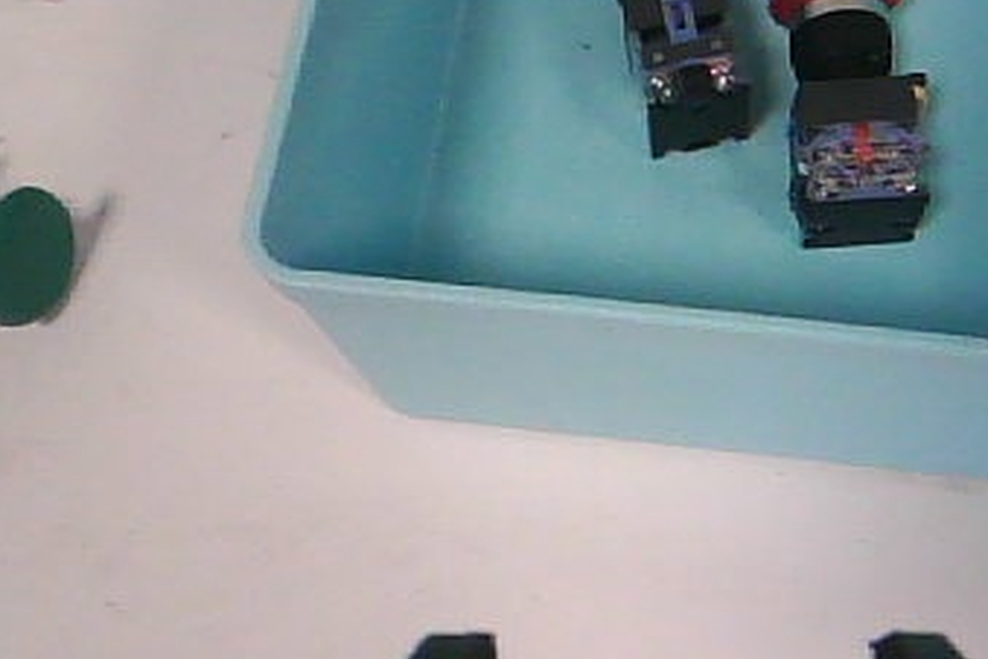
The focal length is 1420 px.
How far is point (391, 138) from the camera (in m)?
0.380
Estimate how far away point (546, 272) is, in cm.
40.1
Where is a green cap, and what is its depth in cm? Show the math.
Pixel: (18, 266)
Opposite edges: (20, 190), (20, 325)
Apparent span = 325 - 190 = 135 px
Actual span: about 3.6 cm
Distance from the camera = focal length * actual span / apparent span = 1420 * 3.6 / 135 = 37.9 cm
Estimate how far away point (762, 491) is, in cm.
38.2
